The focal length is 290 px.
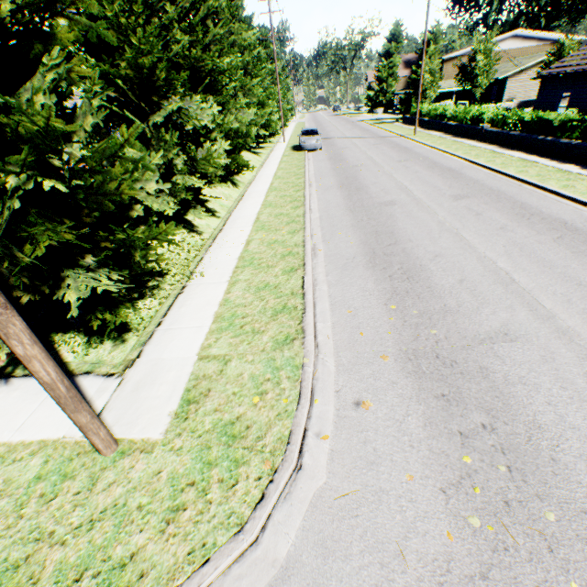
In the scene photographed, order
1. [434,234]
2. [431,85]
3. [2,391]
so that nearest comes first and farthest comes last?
[2,391] → [434,234] → [431,85]

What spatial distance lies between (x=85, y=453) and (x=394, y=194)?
12720 millimetres

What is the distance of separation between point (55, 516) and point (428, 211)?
11626 millimetres

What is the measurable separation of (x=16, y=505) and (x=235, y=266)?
5943mm

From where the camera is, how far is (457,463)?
3.42m

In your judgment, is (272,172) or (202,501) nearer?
(202,501)

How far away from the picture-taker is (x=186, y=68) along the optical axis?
39.1 feet

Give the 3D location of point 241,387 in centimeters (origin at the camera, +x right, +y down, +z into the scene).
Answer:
(-81, 147, 459)

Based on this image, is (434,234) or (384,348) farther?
(434,234)

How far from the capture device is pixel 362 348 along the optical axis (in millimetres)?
5180

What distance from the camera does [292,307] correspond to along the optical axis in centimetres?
623

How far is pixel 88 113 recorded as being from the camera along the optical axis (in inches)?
184

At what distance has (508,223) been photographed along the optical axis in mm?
8836

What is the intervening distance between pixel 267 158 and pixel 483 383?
2401cm

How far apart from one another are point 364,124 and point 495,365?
150ft

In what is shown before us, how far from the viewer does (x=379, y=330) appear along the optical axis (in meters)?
5.50

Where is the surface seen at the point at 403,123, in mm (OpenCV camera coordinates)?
(13502, -20959, 36156)

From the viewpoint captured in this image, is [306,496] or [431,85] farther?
[431,85]

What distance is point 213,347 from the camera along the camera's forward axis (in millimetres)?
5445

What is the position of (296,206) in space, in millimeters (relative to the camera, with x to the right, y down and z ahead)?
(133, -3588, 12148)

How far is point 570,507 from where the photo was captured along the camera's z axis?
2.97 m

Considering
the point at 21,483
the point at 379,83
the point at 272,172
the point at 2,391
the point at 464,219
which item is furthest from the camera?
the point at 379,83

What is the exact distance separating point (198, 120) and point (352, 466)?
9.18 metres
